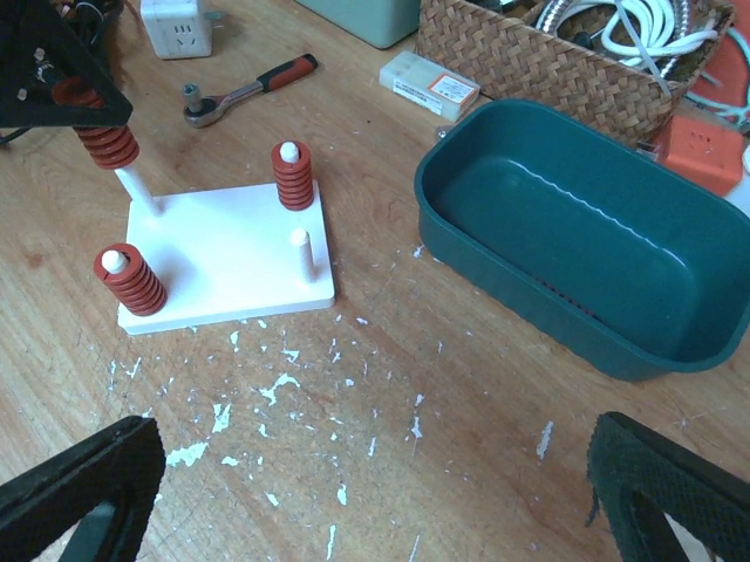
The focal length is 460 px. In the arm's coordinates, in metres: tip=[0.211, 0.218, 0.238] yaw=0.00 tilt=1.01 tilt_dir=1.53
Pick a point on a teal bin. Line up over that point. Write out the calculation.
Teal bin: at (607, 251)
Going straight down, the gripper lands at: (355, 512)
Offset right in the picture ≈ 0.212 m
Offset up in the picture ≈ 0.203 m
Picture right, in the arm's axes = (cos(yaw), sin(yaw)) = (cos(0.00), sin(0.00)) = (1.000, 0.000)
Picture up, in the arm's axes = (-sin(yaw), cos(yaw)) = (0.000, 1.000)
Move = offset right * picture right + offset up * picture up = 0.212 * (1.000, 0.000) + 0.203 * (0.000, 1.000) = (0.212, 0.203) m
Goal = tip + move = (0.211, 0.218) + (0.212, 0.203) = (0.423, 0.421) m
Distance to move = sqrt(0.212^2 + 0.203^2) = 0.294 m
Lined up to begin with (within 0.02 m)? 0.294 >= 0.02, so no
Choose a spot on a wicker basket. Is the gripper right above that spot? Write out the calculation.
Wicker basket: at (517, 61)
Going straight down, the gripper lands at: (355, 512)
Offset right in the picture ≈ 0.141 m
Offset up in the picture ≈ 0.377 m
Picture right, in the arm's axes = (cos(yaw), sin(yaw)) = (cos(0.00), sin(0.00)) = (1.000, 0.000)
Picture up, in the arm's axes = (-sin(yaw), cos(yaw)) = (0.000, 1.000)
Move = offset right * picture right + offset up * picture up = 0.141 * (1.000, 0.000) + 0.377 * (0.000, 1.000) = (0.141, 0.377) m
Goal = tip + move = (0.211, 0.218) + (0.141, 0.377) = (0.352, 0.595) m
Distance to move = sqrt(0.141^2 + 0.377^2) = 0.403 m
Lined up (within 0.02 m)? 0.403 >= 0.02, so no
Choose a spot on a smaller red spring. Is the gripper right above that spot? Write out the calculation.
Smaller red spring: at (138, 289)
Going straight down, the gripper lands at: (355, 512)
Offset right in the picture ≈ -0.151 m
Offset up in the picture ≈ 0.128 m
Picture right, in the arm's axes = (cos(yaw), sin(yaw)) = (cos(0.00), sin(0.00)) = (1.000, 0.000)
Picture up, in the arm's axes = (-sin(yaw), cos(yaw)) = (0.000, 1.000)
Move = offset right * picture right + offset up * picture up = -0.151 * (1.000, 0.000) + 0.128 * (0.000, 1.000) = (-0.151, 0.128) m
Goal = tip + move = (0.211, 0.218) + (-0.151, 0.128) = (0.060, 0.346) m
Distance to move = sqrt((-0.151)^2 + 0.128^2) = 0.198 m
Lined up (within 0.02 m)? 0.198 >= 0.02, so no
